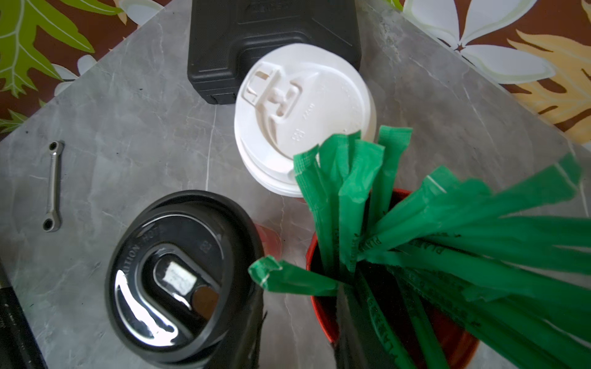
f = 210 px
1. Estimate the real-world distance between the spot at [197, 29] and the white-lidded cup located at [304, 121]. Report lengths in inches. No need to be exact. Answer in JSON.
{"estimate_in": 11}
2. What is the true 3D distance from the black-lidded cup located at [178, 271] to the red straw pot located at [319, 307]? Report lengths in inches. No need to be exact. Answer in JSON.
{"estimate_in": 3}
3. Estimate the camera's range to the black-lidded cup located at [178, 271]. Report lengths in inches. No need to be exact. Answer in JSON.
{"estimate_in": 4}
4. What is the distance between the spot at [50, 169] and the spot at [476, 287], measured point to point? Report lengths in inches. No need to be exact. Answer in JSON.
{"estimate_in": 21}
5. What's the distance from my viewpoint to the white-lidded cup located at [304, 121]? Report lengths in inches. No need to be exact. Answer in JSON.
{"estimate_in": 5}
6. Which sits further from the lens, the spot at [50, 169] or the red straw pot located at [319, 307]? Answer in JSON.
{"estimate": "spot at [50, 169]"}
